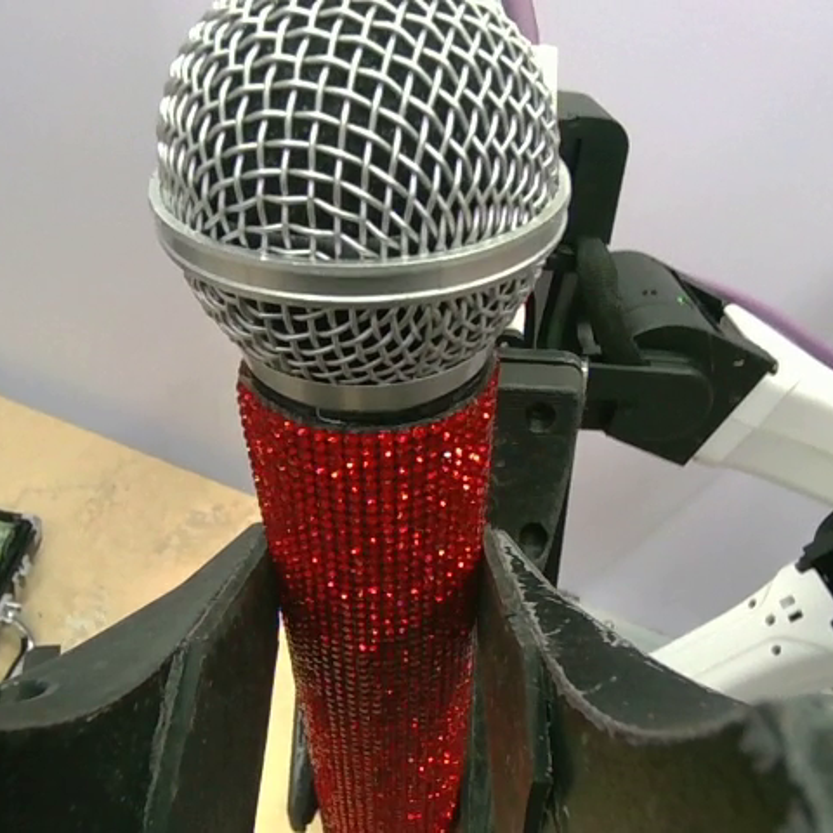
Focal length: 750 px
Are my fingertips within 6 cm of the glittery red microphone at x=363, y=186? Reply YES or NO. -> NO.
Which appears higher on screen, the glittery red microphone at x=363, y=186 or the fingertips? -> The glittery red microphone at x=363, y=186.
